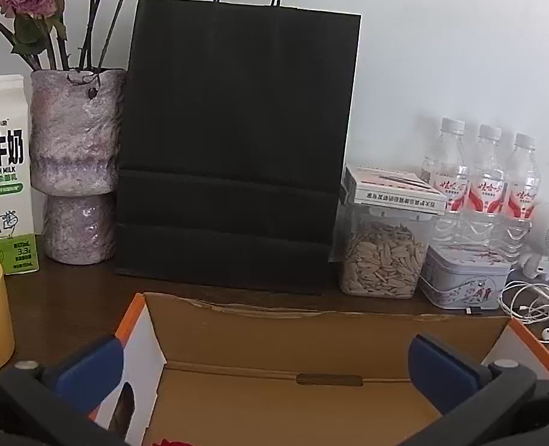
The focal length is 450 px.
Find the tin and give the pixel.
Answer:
[465,277]

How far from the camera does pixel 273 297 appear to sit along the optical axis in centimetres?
52.4

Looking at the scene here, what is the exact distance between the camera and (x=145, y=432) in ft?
0.939

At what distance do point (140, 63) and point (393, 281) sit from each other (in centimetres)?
39.2

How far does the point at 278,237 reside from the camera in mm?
518

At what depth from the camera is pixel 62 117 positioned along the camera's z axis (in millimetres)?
457

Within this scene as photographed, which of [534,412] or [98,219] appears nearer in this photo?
[534,412]

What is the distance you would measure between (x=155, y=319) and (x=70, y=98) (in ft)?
0.902

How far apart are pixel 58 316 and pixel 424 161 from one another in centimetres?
50.5

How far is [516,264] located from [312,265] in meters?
0.353

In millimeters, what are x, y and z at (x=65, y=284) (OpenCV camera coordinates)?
(-241, 71, 477)

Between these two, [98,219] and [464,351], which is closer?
[464,351]

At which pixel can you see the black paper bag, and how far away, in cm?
(236,139), 48.9 cm

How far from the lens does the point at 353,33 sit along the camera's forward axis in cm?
44.6

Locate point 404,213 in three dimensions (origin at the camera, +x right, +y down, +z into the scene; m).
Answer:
(0.146, -0.011, 0.491)

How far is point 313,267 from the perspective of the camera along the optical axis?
52.8 cm

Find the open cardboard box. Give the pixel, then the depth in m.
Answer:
(330, 349), 0.363 m

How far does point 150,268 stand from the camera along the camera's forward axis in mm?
527

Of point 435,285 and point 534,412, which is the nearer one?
point 534,412

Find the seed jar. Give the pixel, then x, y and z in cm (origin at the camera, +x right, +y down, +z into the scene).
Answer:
(384, 259), at (13.1, 4.3, 52.5)

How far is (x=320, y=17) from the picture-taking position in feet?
1.468
